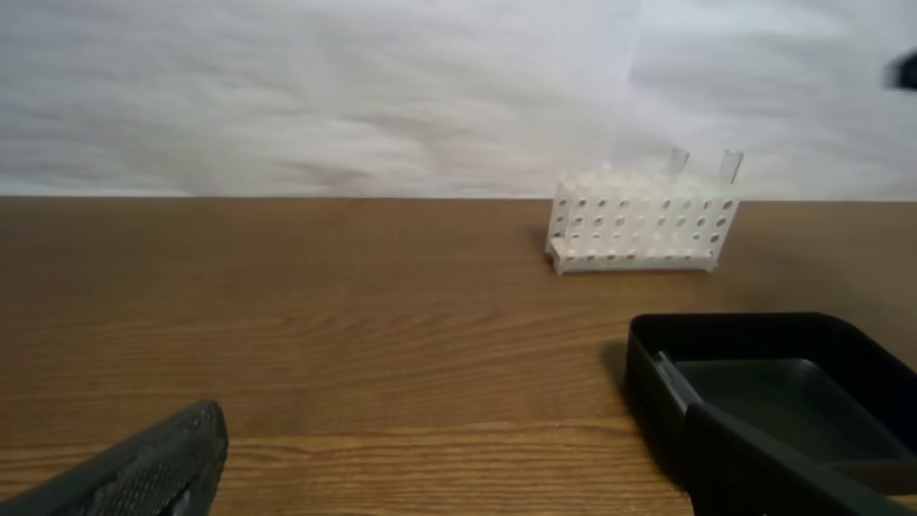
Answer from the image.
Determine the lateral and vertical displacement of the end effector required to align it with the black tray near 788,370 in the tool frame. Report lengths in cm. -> right 26.2 cm, down 16.6 cm
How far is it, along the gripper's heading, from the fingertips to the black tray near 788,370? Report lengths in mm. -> 224 mm
